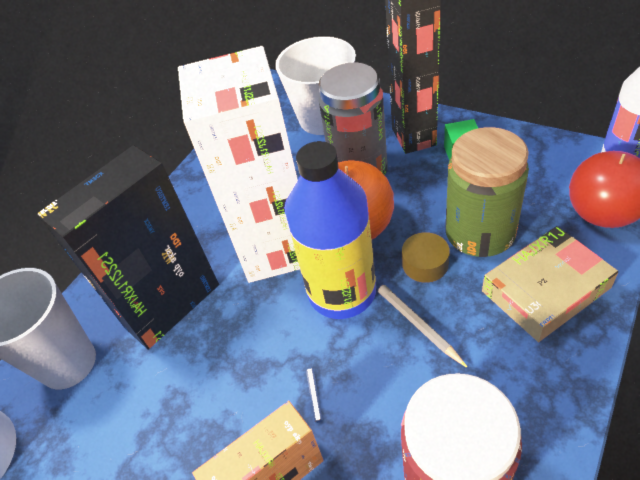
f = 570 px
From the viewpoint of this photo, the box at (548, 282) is 49.6 cm away.
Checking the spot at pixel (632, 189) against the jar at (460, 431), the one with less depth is the jar at (460, 431).
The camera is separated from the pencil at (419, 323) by 50.8 cm.
